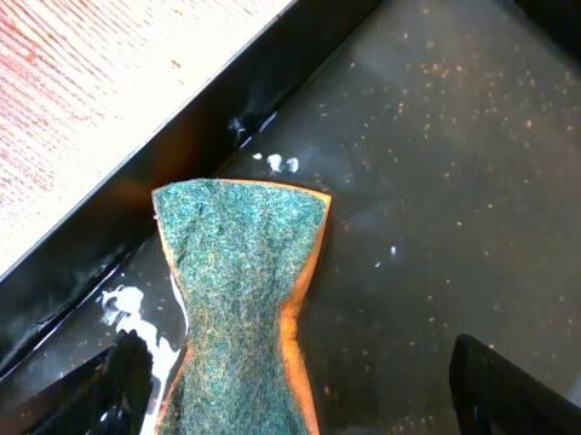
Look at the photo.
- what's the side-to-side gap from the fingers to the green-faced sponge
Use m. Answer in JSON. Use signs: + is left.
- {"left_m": 0.015}
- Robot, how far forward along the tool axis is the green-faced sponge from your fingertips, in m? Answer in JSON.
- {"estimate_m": 0.023}
